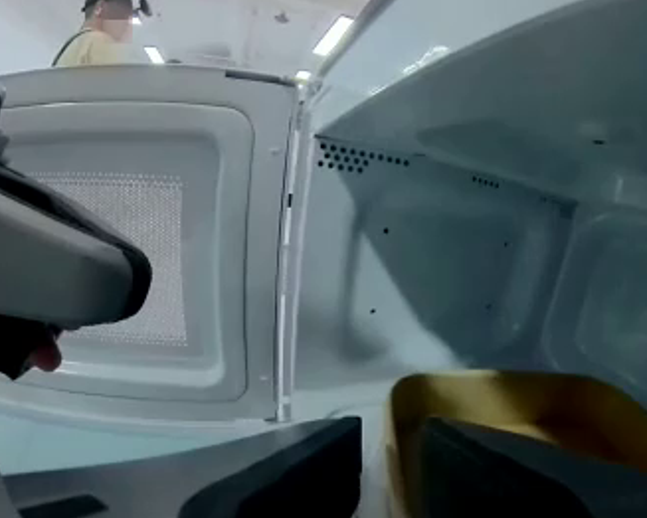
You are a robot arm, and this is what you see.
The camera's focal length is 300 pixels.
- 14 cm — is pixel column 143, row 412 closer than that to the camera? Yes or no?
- no
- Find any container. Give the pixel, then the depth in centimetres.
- column 545, row 410, 13.9 cm
